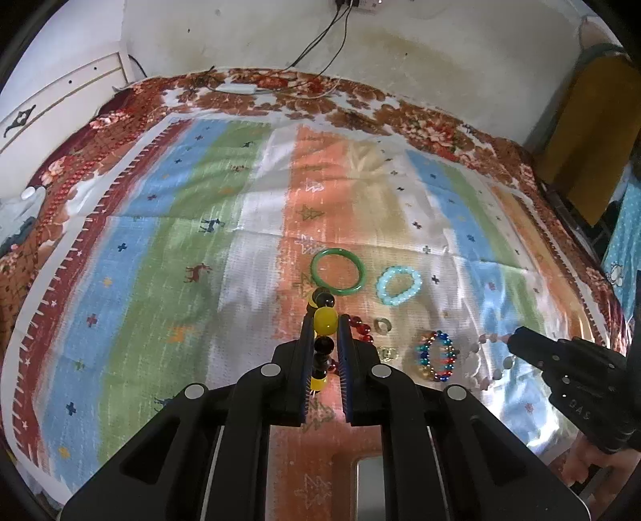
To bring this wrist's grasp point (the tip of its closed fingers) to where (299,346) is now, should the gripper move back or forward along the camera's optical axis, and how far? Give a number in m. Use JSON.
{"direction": "back", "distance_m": 0.039}

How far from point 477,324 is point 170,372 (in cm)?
40.9

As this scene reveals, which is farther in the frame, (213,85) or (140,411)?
(213,85)

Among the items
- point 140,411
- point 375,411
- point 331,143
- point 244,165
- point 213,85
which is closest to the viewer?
point 375,411

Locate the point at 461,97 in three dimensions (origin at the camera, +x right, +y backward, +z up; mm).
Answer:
(618, -796, 754)

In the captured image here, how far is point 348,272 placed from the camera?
0.329 m

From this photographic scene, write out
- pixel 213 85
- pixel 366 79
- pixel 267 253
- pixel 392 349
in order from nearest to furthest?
1. pixel 392 349
2. pixel 267 253
3. pixel 213 85
4. pixel 366 79

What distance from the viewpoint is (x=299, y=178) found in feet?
1.413

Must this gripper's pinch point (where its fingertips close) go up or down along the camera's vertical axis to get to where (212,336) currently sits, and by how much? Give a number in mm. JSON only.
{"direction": "down", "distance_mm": 40}

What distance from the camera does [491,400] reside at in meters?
0.238

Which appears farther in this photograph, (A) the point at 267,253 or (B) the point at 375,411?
(A) the point at 267,253

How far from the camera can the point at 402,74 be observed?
748 mm

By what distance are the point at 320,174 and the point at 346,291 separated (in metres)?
0.260

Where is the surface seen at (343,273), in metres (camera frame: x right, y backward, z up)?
(0.025, -0.327, -0.011)

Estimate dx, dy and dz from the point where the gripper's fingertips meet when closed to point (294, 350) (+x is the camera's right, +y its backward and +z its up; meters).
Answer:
(-0.011, 0.041, 0.002)

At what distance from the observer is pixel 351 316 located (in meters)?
0.286

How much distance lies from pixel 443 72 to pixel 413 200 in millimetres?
790

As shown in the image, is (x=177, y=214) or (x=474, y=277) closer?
(x=177, y=214)

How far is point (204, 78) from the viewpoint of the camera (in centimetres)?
64.9

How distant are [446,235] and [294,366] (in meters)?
0.427

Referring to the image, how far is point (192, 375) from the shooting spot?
0.647 feet

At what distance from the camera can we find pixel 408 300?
320 millimetres

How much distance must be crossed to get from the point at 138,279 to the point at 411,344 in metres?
0.352

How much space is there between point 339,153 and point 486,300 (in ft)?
1.423

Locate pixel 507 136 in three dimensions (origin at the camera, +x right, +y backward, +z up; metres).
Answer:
(0.969, -0.906, 0.683)

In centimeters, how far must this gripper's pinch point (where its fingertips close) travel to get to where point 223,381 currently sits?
14.4

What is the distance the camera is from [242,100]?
24.75 inches
